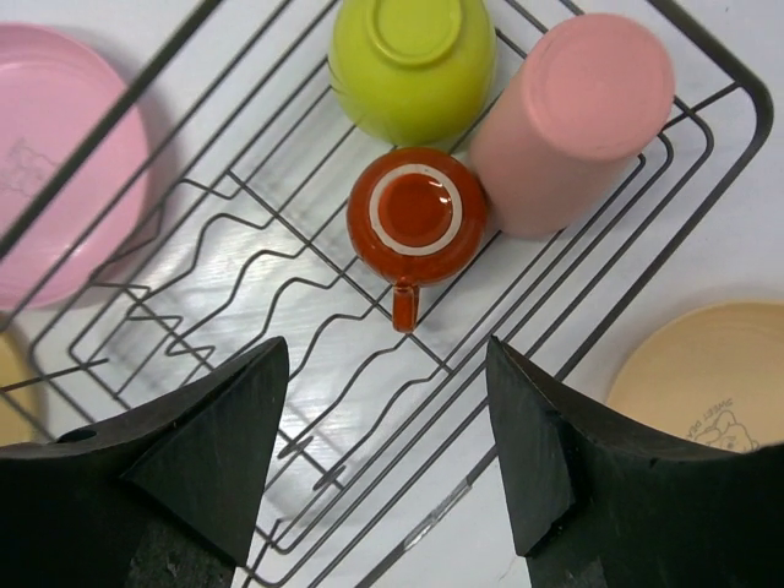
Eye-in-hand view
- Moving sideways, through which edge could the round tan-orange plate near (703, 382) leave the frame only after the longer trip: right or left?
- Left
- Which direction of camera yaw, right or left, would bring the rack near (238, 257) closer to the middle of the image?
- Left
